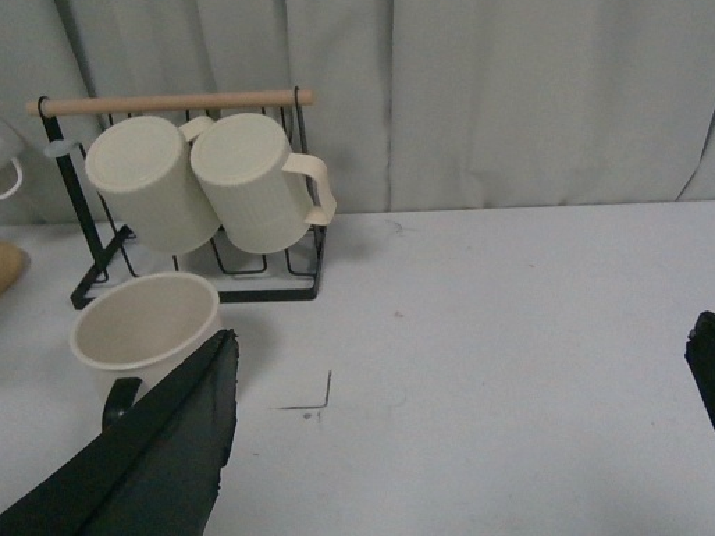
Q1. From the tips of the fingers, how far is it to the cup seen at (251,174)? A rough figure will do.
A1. About 331 mm.

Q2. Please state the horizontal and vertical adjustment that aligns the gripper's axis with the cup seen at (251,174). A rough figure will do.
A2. Left: 115 mm, down: 113 mm.

